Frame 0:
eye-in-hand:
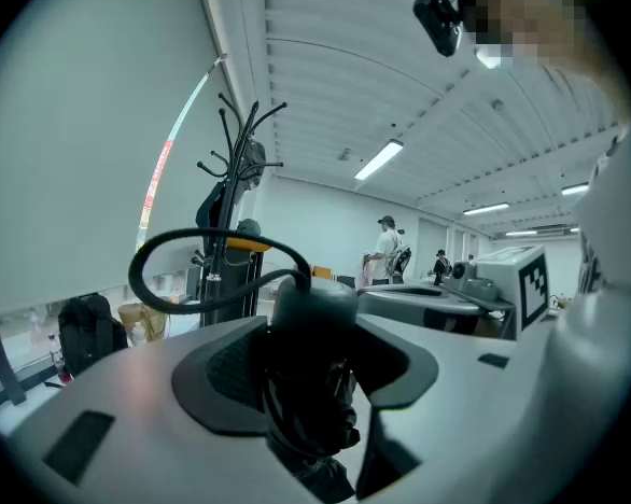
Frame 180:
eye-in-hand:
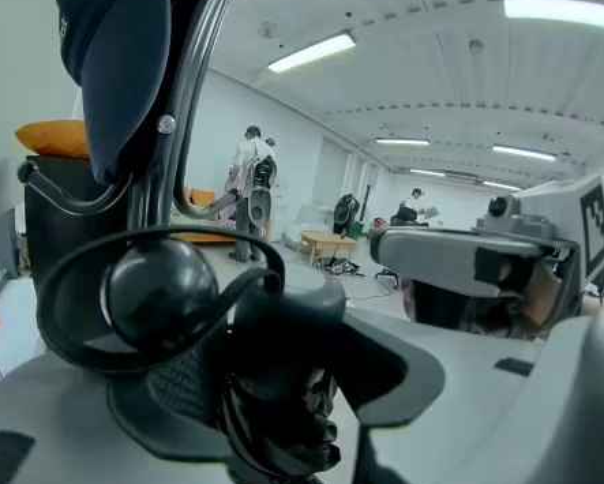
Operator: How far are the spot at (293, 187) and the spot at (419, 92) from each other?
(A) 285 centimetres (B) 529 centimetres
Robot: A
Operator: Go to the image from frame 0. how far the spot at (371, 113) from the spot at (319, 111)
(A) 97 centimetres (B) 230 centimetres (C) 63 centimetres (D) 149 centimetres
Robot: C
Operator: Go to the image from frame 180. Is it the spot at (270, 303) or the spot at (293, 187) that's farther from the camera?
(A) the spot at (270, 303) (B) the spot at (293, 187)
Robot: B
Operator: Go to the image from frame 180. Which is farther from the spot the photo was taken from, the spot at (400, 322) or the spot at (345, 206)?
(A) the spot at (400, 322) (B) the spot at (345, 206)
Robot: B
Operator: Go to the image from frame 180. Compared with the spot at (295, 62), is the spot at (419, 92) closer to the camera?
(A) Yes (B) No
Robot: B
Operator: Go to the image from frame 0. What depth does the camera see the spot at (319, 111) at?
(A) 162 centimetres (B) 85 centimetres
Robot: A
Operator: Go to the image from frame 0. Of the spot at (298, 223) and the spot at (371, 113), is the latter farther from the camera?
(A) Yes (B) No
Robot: B
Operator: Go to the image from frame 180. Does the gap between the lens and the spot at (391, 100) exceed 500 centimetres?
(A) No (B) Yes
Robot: A
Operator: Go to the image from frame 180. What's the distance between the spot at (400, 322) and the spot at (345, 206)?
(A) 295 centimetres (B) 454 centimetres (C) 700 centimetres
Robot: B
